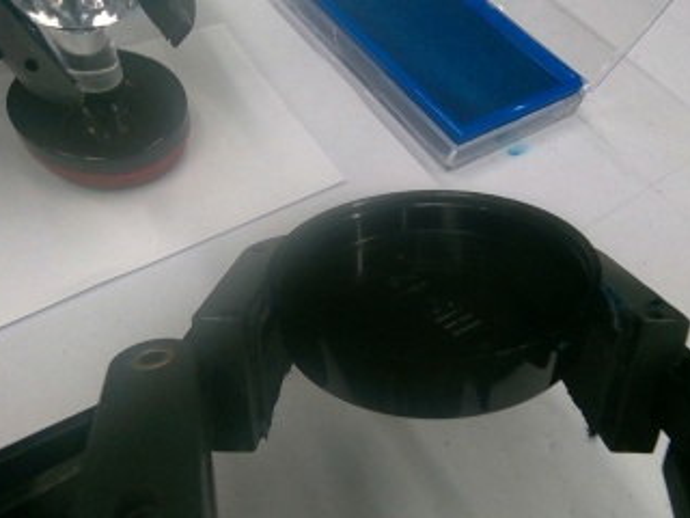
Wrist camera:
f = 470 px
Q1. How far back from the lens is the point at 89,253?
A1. Roughly 5.9 inches

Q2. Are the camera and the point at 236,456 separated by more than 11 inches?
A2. No

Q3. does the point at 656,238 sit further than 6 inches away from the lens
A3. Yes

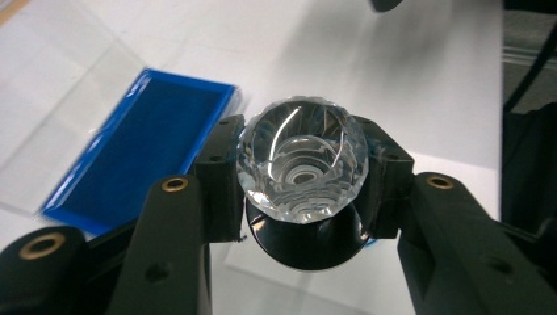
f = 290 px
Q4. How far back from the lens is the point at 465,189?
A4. Roughly 2.9 inches

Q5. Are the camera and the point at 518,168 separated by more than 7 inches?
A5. Yes

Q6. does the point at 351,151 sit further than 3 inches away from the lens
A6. Yes

